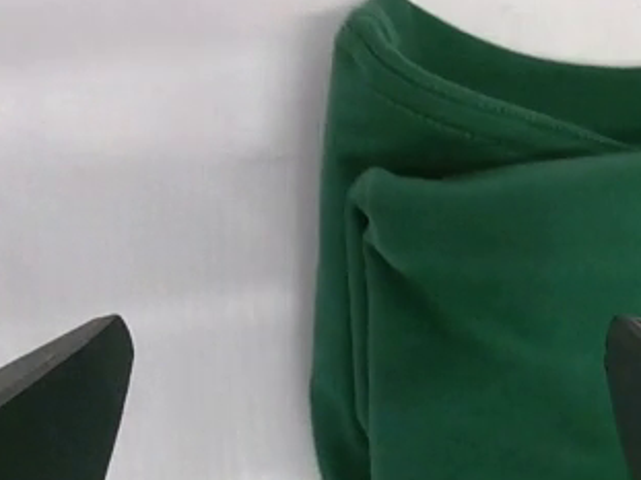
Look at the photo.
**From the camera's point of view, is pixel (384,31) more than 30 centimetres away? (yes/no)**
No

**Estimate the camera's range to pixel (363,446).**
It's about 20.9 centimetres away.

**Q: distance between pixel (384,31) and pixel (590,227)?**
approx 7.3 centimetres

